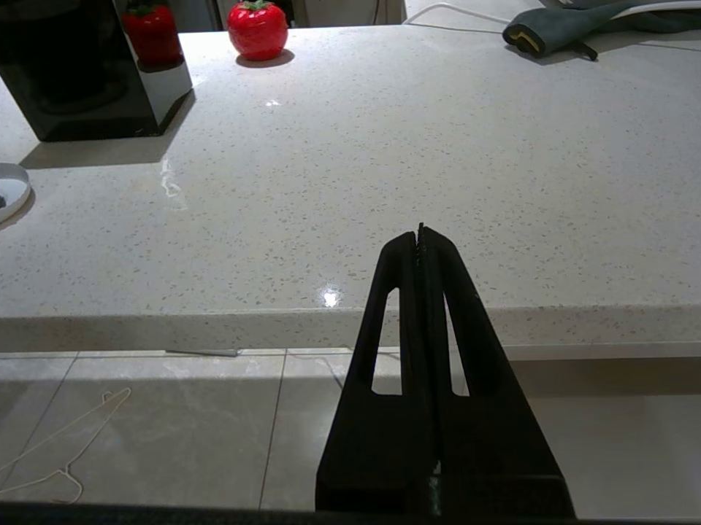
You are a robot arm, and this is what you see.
Prompt: As seen in the photo, which lies farther from the camera: pixel x=172, y=205 or pixel x=134, y=77?
Response: Pixel x=134, y=77

Prompt: As seen in the photo, which lies farther from the camera: pixel x=17, y=223 or pixel x=161, y=266?
Response: Pixel x=17, y=223

Prompt: As seen in the photo, which lies farther from the camera: pixel x=9, y=261 or pixel x=549, y=343?
Response: Pixel x=9, y=261

Prompt: How far is pixel x=452, y=224 from where the picture was taken?
Response: 334 mm

Prompt: Give an estimate of the distance between pixel x=9, y=261 and pixel x=452, y=224.
Response: 318 mm

Prompt: Next, the distance between pixel x=134, y=77 and pixel x=17, y=223.
Response: 164 mm

